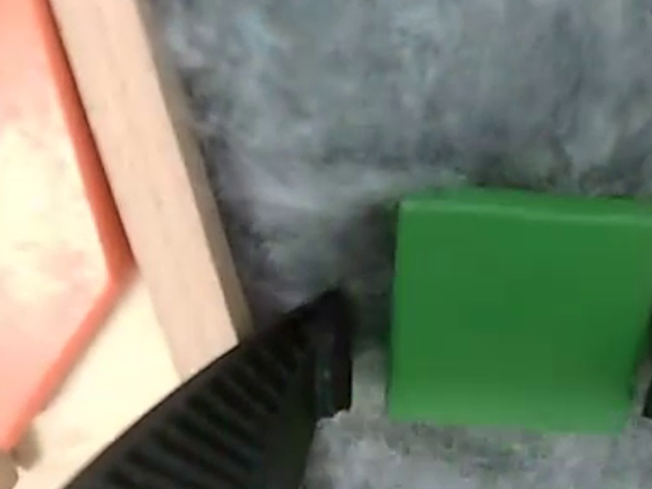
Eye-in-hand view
Find the distance between the point at (x=2, y=82) and the camera. Measure in mm. 105 mm
Find the distance between the point at (x=411, y=428) and the point at (x=82, y=351). Measure in mm. 54 mm
Figure out whether the point at (x=199, y=195) or the point at (x=16, y=464) is nearer the camera. the point at (x=199, y=195)
Depth reading at the point at (x=31, y=471) in mm? 138 mm
How far back from the lens is the point at (x=411, y=428) in mm? 131 mm
Can you tell how far the point at (x=447, y=464) is from the camera in mm? 133 mm
What distance separates the point at (x=82, y=351) from the camera in mm? 125 mm
What is the true 3D distance from the point at (x=447, y=464) to the point at (x=199, y=195) in mm? 62 mm
